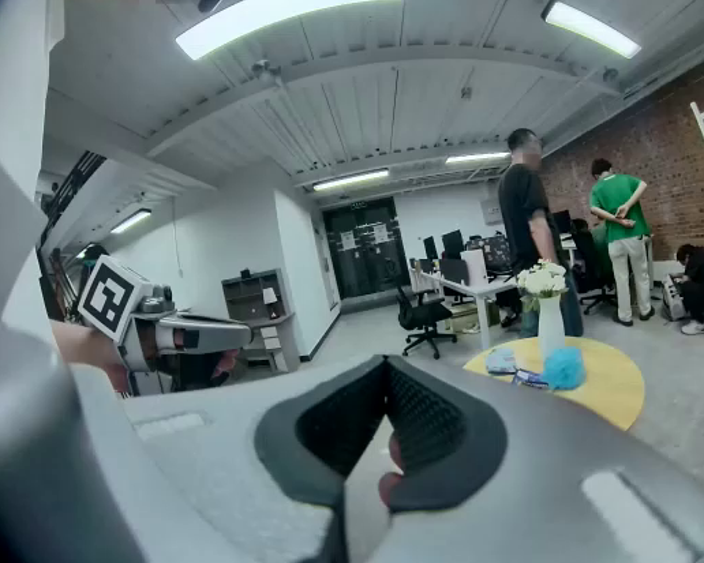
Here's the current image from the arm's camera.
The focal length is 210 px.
Compute the depth of pixel (535, 367) in camera coordinates. Roughly is fine. -> around 0.5 m
Along the viewing direction, how far away is pixel (247, 213)? Roughly is fine. -> around 2.7 m
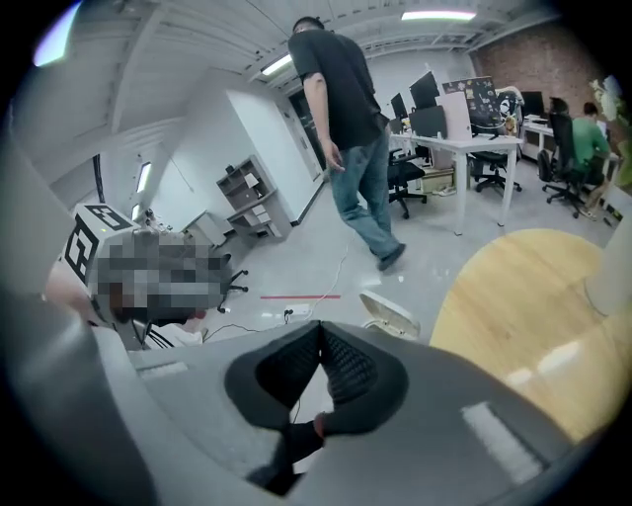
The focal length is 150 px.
Compute the depth of pixel (210, 131) in camera coordinates. Roughly is fine. -> around 1.6 m
Along the viewing direction, how far away is pixel (267, 123)? Roughly is fine. -> around 2.1 m
